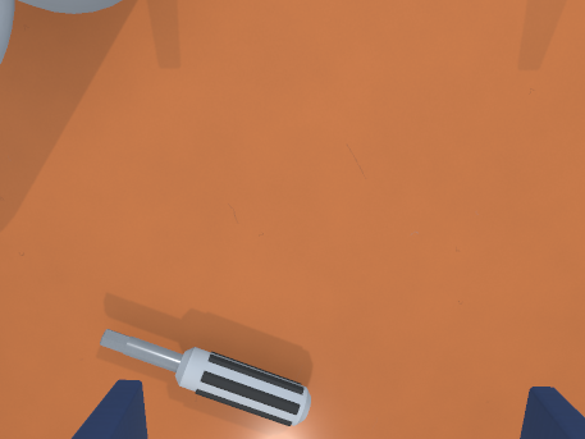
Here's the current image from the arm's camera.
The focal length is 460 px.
depth of the spot at [282, 18]: 16.4 centimetres
the screwdriver located at [222, 379] z distance from camera: 18.0 centimetres
camera depth of the spot at [257, 173]: 17.7 centimetres
the spot at [414, 365] / the screwdriver located at [222, 379] distance: 8.2 centimetres
distance the spot at [86, 367] to the spot at [282, 18]: 16.1 centimetres
the spot at [414, 365] depth estimate: 19.5 centimetres
viewer distance to the spot at [362, 401]: 20.0 centimetres
the spot at [196, 51] depth from viewpoint: 16.7 centimetres
